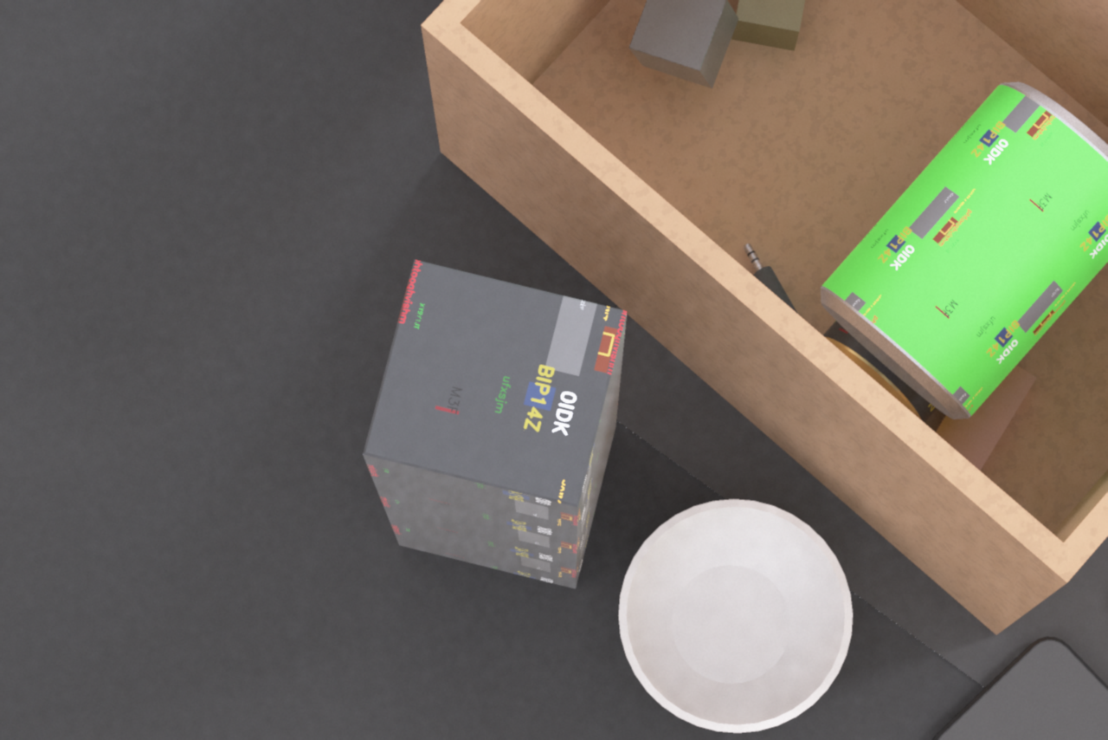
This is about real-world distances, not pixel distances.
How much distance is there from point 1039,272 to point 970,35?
18.3 cm

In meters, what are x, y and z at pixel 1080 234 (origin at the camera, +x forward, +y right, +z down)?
(1.081, 0.192, -0.049)

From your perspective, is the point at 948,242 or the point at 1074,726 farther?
the point at 1074,726

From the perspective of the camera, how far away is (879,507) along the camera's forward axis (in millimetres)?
1151

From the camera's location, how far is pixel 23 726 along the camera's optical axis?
1181 millimetres

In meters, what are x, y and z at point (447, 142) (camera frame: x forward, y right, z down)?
(1.197, -0.043, -0.092)

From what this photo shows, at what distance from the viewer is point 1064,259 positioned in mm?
1082

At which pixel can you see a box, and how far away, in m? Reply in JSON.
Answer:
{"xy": [496, 422], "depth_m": 0.978}

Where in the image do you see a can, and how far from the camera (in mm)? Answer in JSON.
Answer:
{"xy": [980, 250], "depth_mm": 1076}

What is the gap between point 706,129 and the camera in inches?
48.16

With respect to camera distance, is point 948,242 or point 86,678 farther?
point 86,678

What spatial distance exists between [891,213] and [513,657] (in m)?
0.238

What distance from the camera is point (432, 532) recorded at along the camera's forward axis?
1128 mm

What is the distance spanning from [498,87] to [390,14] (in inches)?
7.72

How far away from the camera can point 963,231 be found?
107.8 centimetres

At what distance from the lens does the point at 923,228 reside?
1.085 meters

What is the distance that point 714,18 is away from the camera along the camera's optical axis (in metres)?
1.175

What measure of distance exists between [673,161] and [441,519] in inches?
8.46
